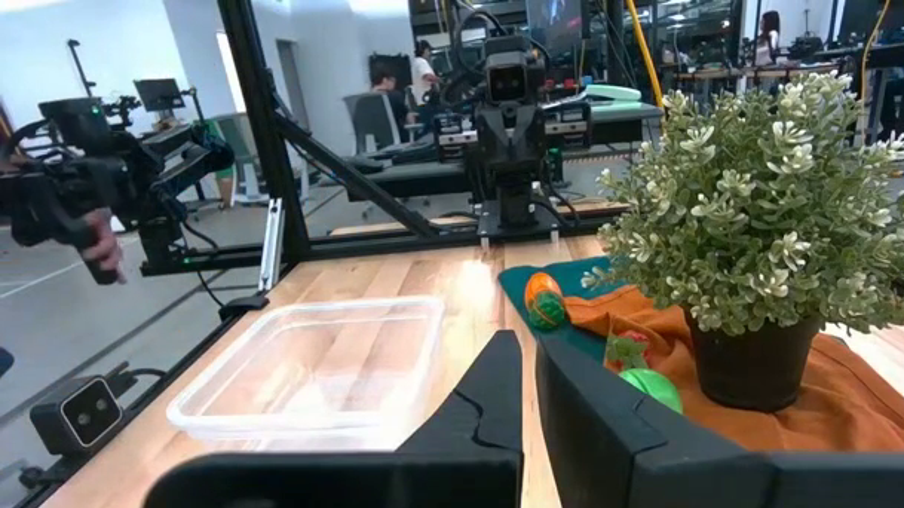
1. If the gripper was sweeping rightward in the camera view to line up with the plant and stopped now, which describes its error, stopped short or overshot?
stopped short
2. If the hand sits mid-frame, which side of it, right or left, has more room to spare because of the orange cloth @ column 849, row 415?
left
3. If you push the plant sideways from its right side, as seen from the camera, does it move away from the gripper or toward the gripper?
toward the gripper
